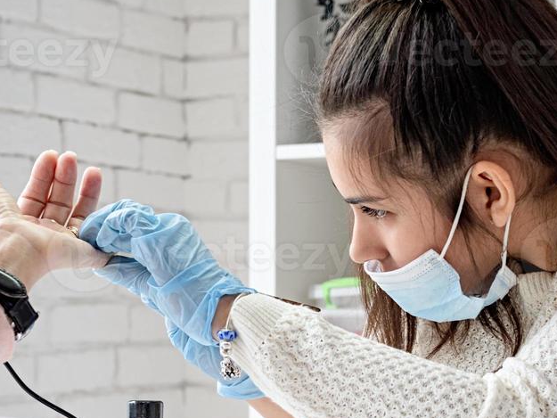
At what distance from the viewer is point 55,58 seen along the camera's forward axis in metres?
2.59

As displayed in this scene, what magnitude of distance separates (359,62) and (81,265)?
1.23 feet

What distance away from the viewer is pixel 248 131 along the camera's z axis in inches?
110

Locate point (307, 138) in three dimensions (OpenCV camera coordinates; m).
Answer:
(0.05, -0.12, 2.16)

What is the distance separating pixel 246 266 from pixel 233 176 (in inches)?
8.2

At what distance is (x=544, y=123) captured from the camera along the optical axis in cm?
130

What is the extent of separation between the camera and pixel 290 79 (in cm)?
213

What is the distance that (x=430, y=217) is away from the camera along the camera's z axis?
136cm

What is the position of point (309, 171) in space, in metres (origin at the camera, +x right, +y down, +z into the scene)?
(0.05, -0.06, 2.17)

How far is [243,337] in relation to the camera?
3.89 ft

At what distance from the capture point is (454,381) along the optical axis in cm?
112

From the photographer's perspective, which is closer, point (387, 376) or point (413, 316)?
point (387, 376)

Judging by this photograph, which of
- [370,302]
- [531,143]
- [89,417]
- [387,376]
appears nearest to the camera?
[387,376]

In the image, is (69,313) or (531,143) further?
(69,313)

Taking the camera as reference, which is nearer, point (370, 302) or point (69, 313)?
point (370, 302)

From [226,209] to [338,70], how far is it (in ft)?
4.88

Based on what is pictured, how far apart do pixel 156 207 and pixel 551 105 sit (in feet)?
5.32

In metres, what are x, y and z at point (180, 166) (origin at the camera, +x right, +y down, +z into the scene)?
(-0.22, -0.10, 2.90)

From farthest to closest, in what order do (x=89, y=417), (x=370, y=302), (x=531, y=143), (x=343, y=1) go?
(x=89, y=417), (x=343, y=1), (x=370, y=302), (x=531, y=143)

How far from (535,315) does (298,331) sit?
0.38m

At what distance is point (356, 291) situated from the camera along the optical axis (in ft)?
6.56

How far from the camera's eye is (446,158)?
1.33m

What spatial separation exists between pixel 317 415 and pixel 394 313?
0.43 m
